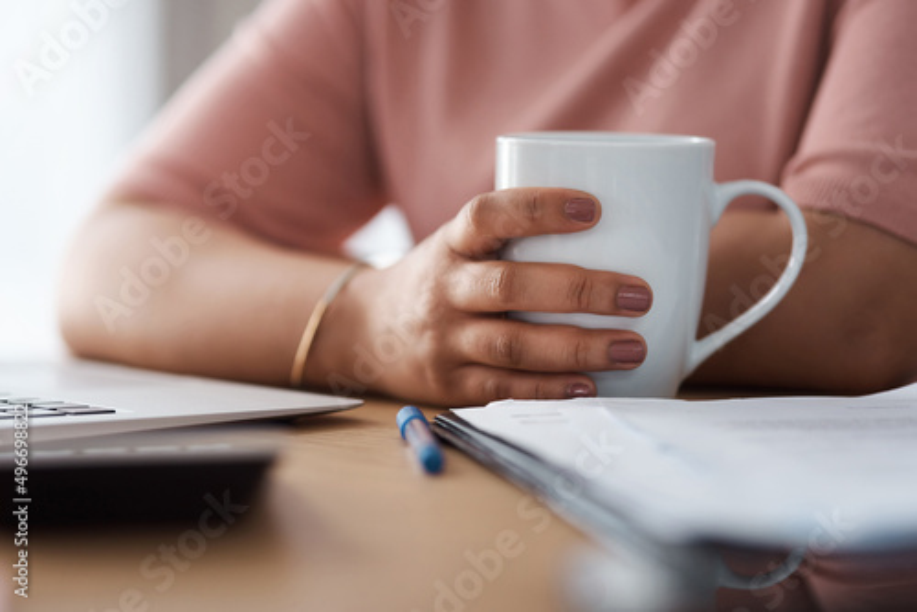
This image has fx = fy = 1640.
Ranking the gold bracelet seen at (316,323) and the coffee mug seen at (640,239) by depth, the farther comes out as the gold bracelet.
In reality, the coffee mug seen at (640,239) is 10cm wide.
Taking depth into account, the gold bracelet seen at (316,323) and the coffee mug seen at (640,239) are 17cm apart.
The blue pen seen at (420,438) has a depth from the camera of 57cm.
